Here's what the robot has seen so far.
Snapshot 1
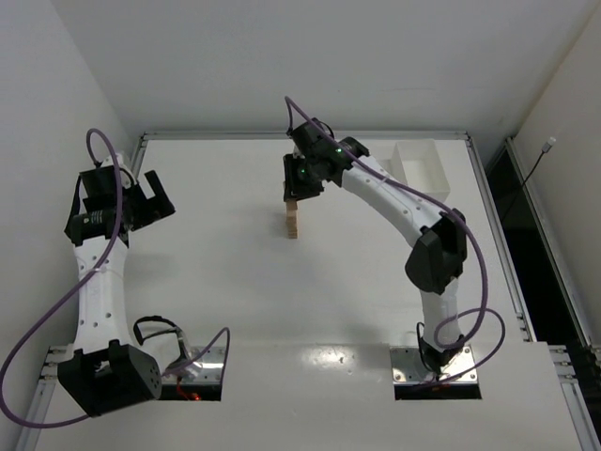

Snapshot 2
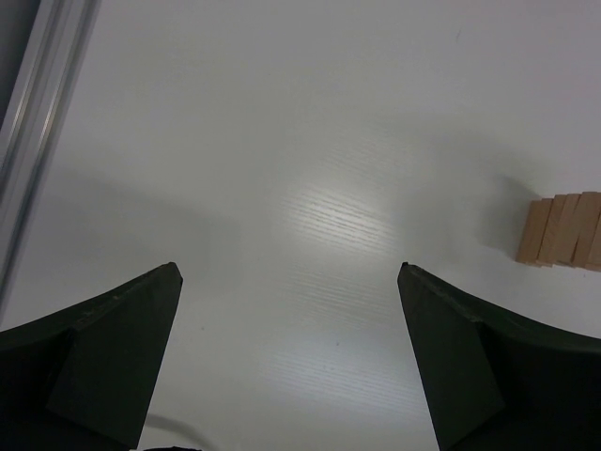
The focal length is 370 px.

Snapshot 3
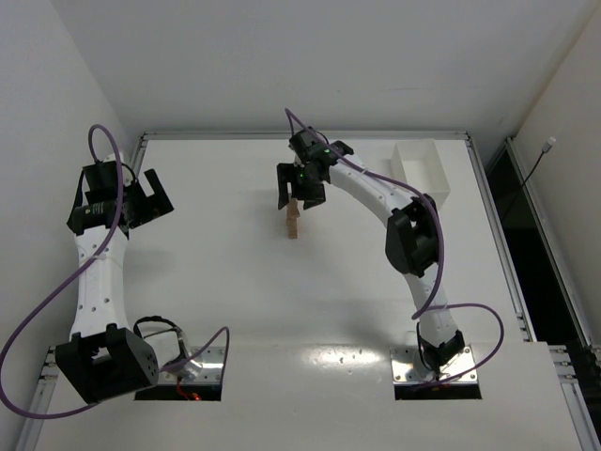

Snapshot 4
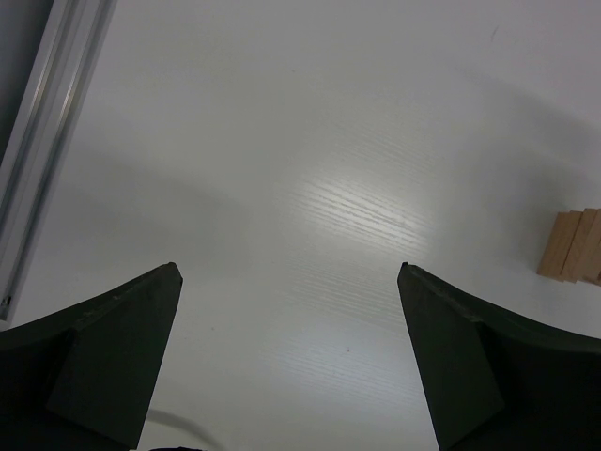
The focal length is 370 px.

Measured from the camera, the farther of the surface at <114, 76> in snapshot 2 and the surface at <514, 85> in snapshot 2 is the surface at <514, 85> in snapshot 2.
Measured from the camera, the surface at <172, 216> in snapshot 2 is 34.5 cm away.
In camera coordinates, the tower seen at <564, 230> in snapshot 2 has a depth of 37.9 cm.
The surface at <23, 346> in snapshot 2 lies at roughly 6.9 cm from the camera.
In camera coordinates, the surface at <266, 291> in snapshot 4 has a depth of 35.9 cm.
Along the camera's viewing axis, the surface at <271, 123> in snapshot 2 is 35.9 cm out.
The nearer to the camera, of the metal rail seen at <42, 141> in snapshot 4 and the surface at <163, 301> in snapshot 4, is the surface at <163, 301> in snapshot 4.
